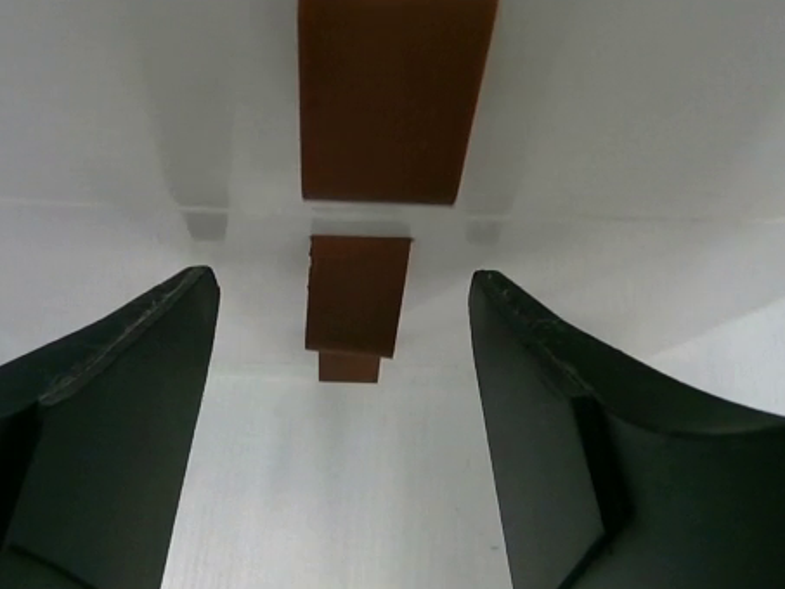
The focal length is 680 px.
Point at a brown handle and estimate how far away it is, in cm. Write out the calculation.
Pixel: (359, 323)
Endpoints: (307, 306), (399, 312)
Size in pixels = sqrt((399 - 307)^2 + (312 - 306)^2) = 92 px
Actual size ≈ 2.0 cm
Depth = focal length * actual size / size in pixels = 680 * 2.0 / 92 = 14.8 cm
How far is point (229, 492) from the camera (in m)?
0.24
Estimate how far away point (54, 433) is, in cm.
7.5
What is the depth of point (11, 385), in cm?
8.2
